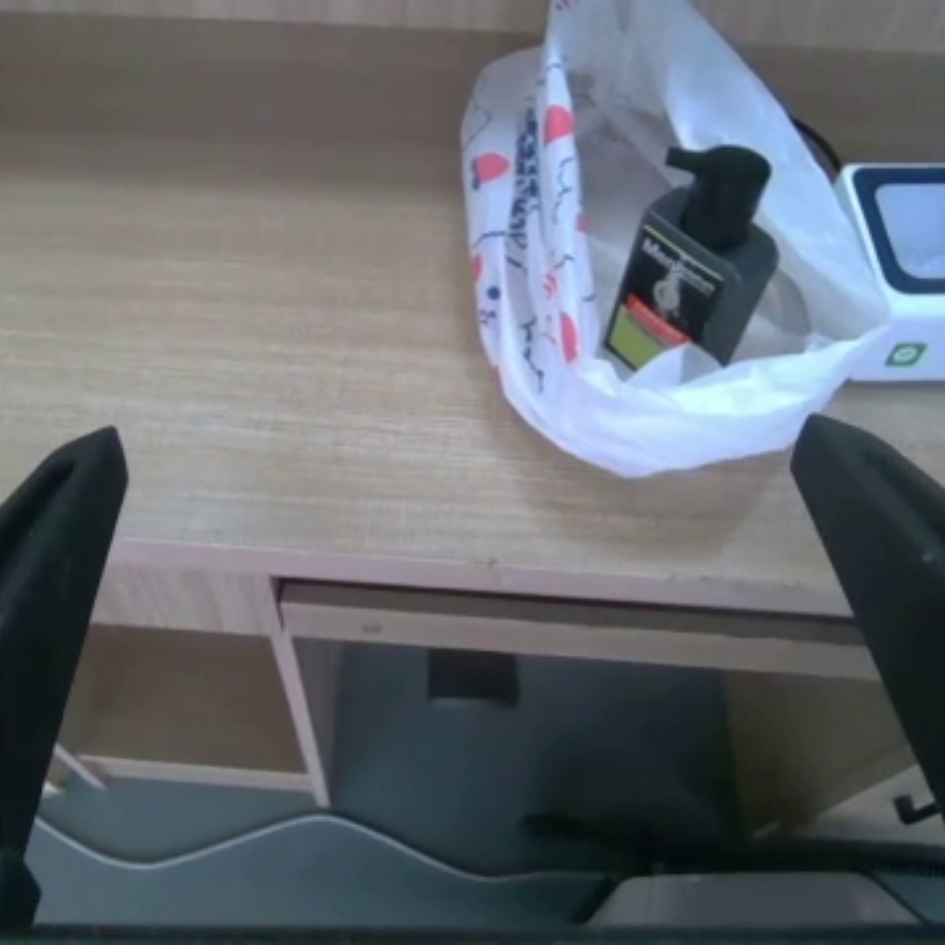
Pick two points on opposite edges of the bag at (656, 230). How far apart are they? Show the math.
Actual size ≈ 19.4 cm
Endpoints: (476, 305), (816, 165)
Size in the image = √((816 − 476)² + (305 − 165)²) = 368 px
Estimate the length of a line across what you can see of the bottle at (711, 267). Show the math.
Actual size ≈ 6.3 cm
Endpoints: (634, 242), (766, 286)
Size in the image = √((766 − 634)² + (286 − 242)²) = 139 px
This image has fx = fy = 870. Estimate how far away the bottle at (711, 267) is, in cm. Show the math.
Depth = focal length × actual size / size in the image = 870 × 6.3 / 139 = 39.4 cm
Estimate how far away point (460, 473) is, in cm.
43.0
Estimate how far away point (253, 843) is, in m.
0.956
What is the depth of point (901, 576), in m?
0.103
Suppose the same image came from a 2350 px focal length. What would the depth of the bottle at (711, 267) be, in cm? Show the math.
Depth = focal length × actual size / size in the image = 2350 × 6.3 / 139 = 106.5 cm
